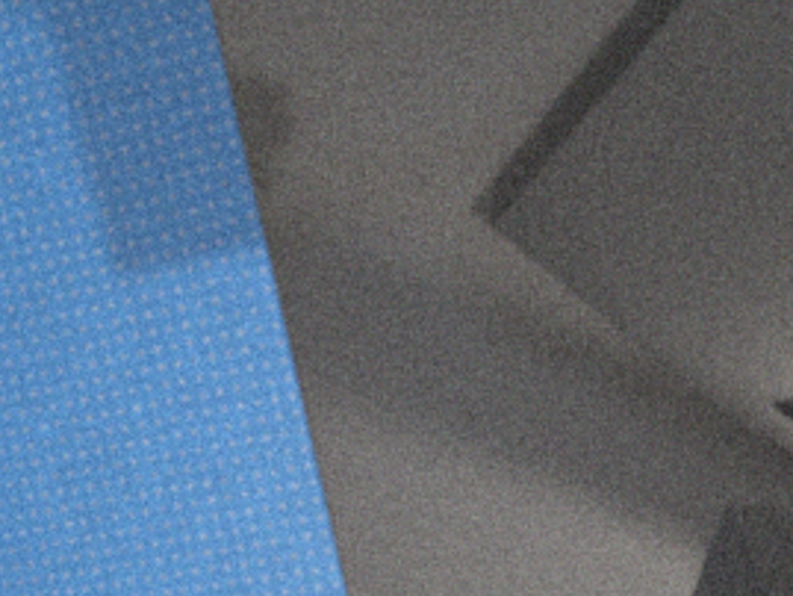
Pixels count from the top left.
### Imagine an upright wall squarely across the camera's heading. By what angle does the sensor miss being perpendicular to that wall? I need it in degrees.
8

